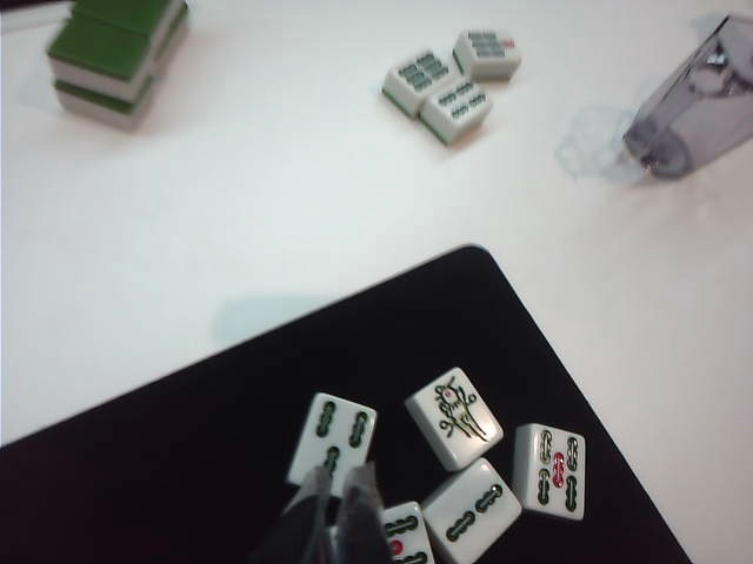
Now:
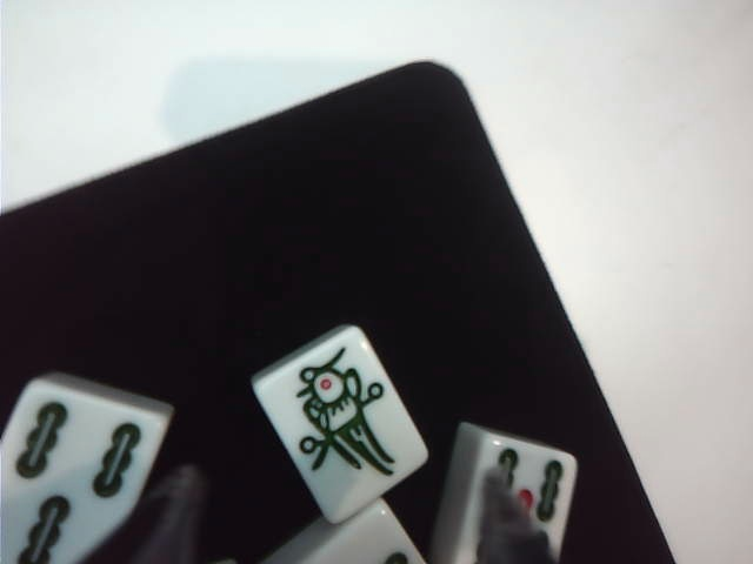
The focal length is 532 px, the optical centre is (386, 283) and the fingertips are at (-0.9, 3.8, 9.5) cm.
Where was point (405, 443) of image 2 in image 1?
[491, 425]
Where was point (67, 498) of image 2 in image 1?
[338, 448]
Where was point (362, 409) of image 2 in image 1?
[467, 407]
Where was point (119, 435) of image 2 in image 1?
[358, 417]
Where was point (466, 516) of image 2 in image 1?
[529, 468]
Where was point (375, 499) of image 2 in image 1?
[480, 457]
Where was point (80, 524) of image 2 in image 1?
[345, 461]
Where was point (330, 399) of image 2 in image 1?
[451, 402]
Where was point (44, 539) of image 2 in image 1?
[330, 468]
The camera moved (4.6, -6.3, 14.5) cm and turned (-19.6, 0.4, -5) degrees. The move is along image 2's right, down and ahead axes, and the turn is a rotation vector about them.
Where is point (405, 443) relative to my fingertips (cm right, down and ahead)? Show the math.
In image 1: (491, 425)
Lens distortion: small
With the camera's turn undone = (491, 425) rotated by (19.6, -0.4, 5) degrees = (479, 248)
Parallax in y = 248 − 443 = -195 px
Pixels from centre = 248 − 283 = -35 px
Depth = (focal length × move down − pixels from centre × move ahead) ÷ parallax = (532 × (-6.3) − (-35) × 14.5) ÷ (-195) = (-3351.6 − (-507.5)) ÷ (-195) = -2844.1 ÷ (-195) = 14.6 cm
Right of the camera = (x − centre x) × depth ÷ focal length = (405 − 386) × 14.6 ÷ 532 = 0.5 cm
Down from the camera = (y − centre y) × depth ÷ focal length = (443 − 283) × 14.6 ÷ 532 = 4.4 cm
From the fingertips = (right, down, depth) − fingertips = (0.5, 4.4, 14.6) − (-0.9, 3.8, 9.5) = (1.4, 0.6, 5.1) cm
Would the fingertips close on that exact spot? no
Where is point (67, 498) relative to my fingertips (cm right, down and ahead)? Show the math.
In image 1: (338, 448)
Lens distortion: small
With the camera's turn undone = (338, 448) rotated by (19.6, -0.4, 5) degrees = (331, 257)
Parallax in x = 331 − 67 = 264 px
Pixels from centre = 331 − 386 = -55 px
Depth = (focal length × move right − pixels from centre × move ahead) ÷ parallax = (532 × 4.6 − (-55) × 14.5) ÷ 264 = (2447.2 − (-797.5)) ÷ 264 = 3244.7 ÷ 264 = 12.3 cm
Right of the camera = (x − centre x) × depth ÷ focal length = (67 − 386) × 12.3 ÷ 532 = -7.4 cm
Down from the camera = (y − centre y) × depth ÷ focal length = (498 − 283) × 12.3 ÷ 532 = 5.0 cm
From the fingertips = (right, down, depth) − fingertips = (-7.4, 5.0, 12.3) − (-0.9, 3.8, 9.5) = (-6.5, 1.2, 2.8) cm
Would the fingertips close on that exact spot? no
